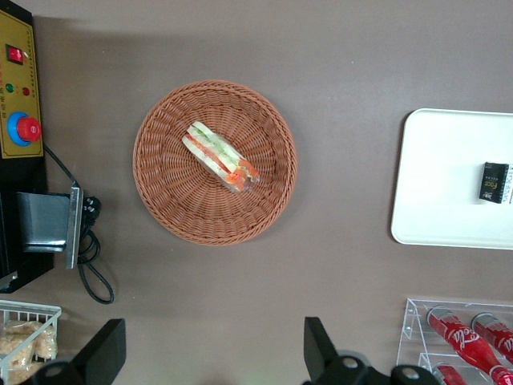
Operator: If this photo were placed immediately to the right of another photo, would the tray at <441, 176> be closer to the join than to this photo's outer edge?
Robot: No.
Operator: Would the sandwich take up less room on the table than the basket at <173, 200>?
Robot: Yes.
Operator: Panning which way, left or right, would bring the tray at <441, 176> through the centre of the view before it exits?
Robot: Right.
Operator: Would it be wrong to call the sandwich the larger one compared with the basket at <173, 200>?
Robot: Yes.
